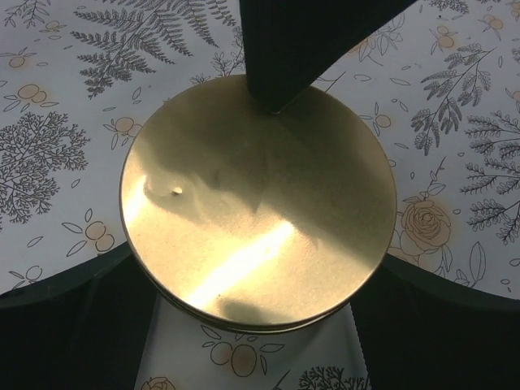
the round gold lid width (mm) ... 77
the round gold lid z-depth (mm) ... 87
